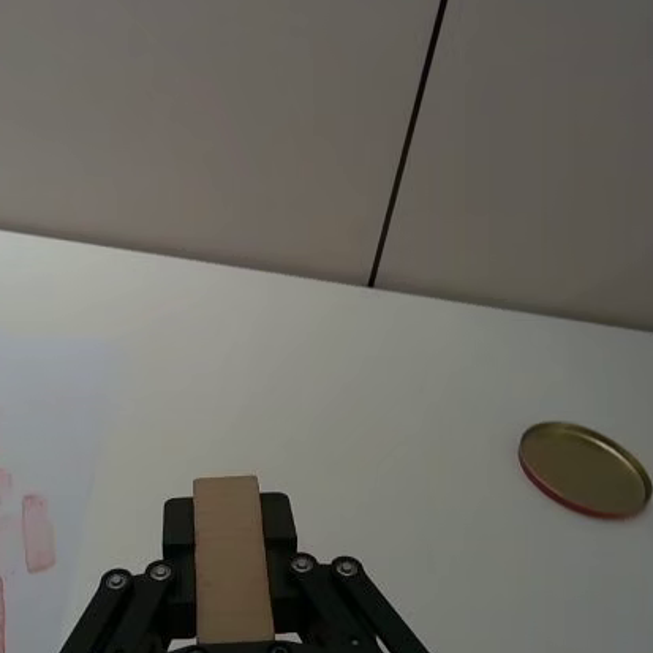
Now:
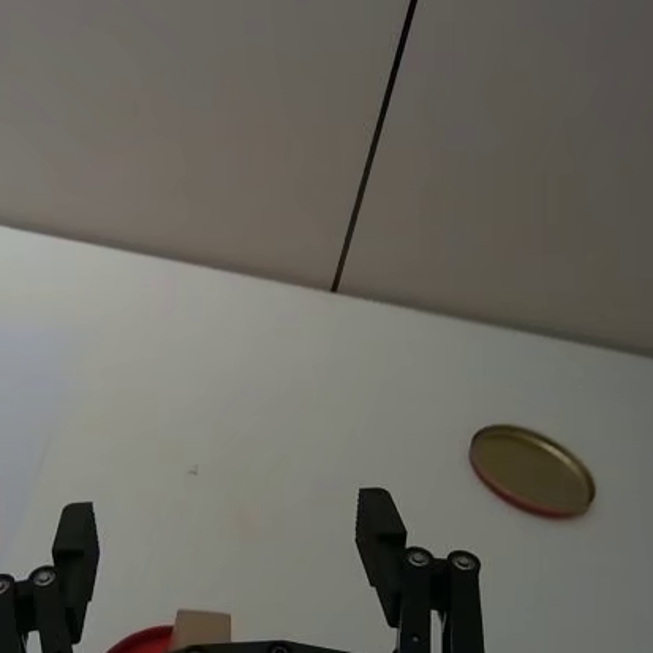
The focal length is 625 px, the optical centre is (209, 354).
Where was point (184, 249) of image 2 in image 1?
[218, 250]
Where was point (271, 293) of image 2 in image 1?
[308, 291]
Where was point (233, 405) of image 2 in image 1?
[277, 413]
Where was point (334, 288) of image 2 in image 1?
[371, 283]
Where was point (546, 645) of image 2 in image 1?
out of view
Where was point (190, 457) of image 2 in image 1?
[238, 470]
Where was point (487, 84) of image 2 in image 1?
[527, 70]
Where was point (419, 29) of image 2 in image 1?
[455, 17]
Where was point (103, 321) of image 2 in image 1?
[143, 331]
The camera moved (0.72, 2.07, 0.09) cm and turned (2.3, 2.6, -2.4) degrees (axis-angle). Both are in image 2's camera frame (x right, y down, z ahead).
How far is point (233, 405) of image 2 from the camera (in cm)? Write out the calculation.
In image 1: (277, 413)
Lens distortion: small
Without the rotation = (277, 413) rotated by (-2.3, -2.6, 2.4) degrees = (246, 440)
Parallax in y = 440 - 405 = 35 px
Pixels from centre = 440 - 354 = 86 px
Depth = (focal length × move down - pixels from centre × move ahead) / parallax = (625 × 2.07 - 86 × 0.09) / 35 = (1293.75 - 7.74) / 35 = 1286.01 / 35 = 36.7 cm
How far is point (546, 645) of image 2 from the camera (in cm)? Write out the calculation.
In image 1: out of view, so can't triangulate
Depth ≈ 26.2 cm
